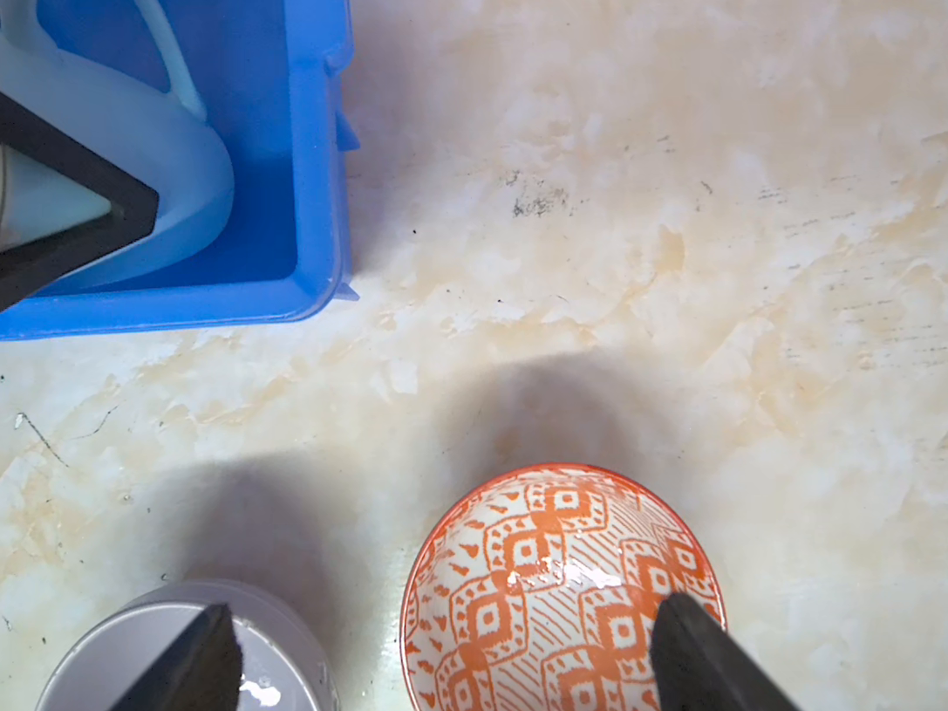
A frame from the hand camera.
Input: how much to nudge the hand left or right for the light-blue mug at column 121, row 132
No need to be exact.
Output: 11 cm left
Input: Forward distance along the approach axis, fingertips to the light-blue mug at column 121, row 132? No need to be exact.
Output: roughly 14 cm
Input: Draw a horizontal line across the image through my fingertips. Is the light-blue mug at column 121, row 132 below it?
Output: no
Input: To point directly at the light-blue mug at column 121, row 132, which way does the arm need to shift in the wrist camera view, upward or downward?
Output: up
